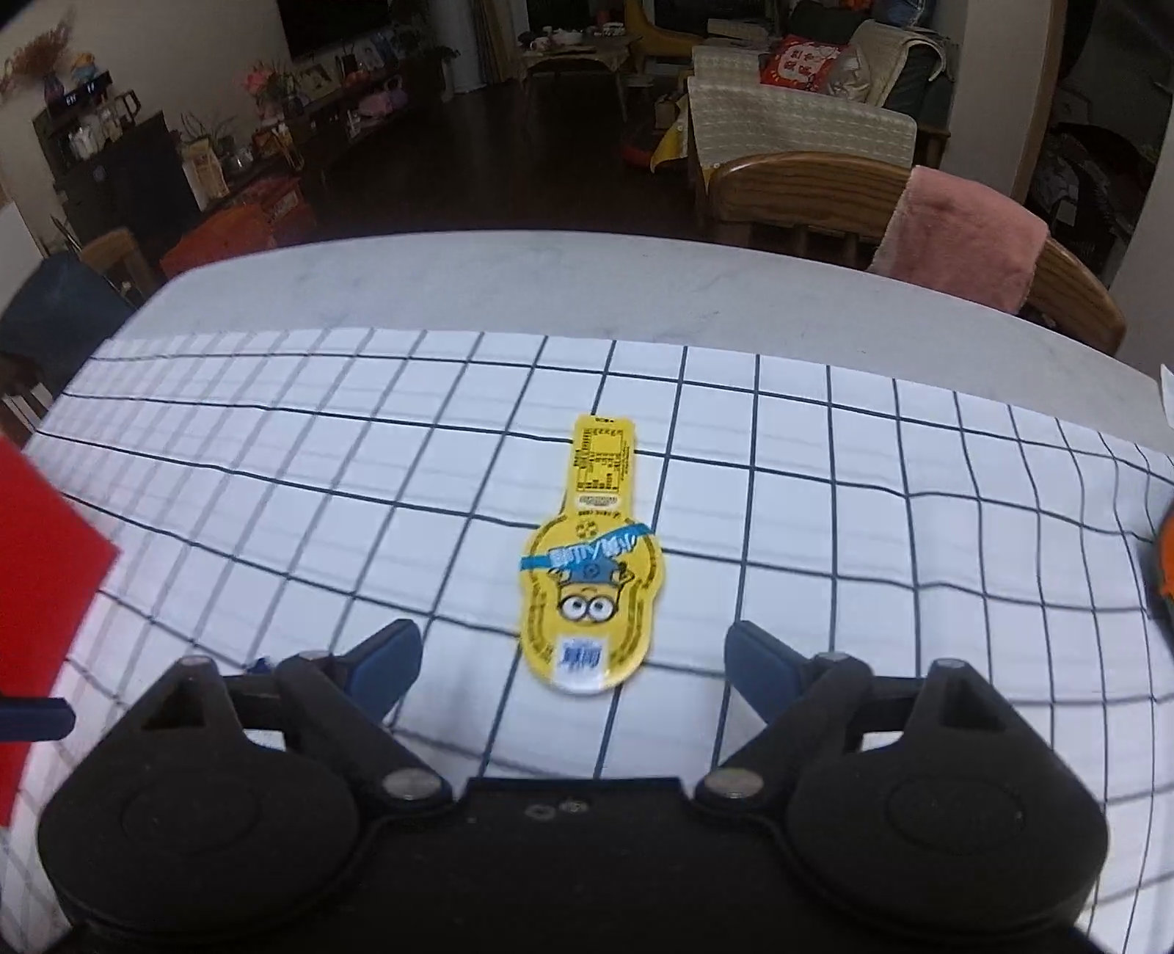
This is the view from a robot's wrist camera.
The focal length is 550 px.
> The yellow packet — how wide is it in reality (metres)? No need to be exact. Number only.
0.05
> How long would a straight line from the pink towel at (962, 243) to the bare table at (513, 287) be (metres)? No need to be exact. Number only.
0.40
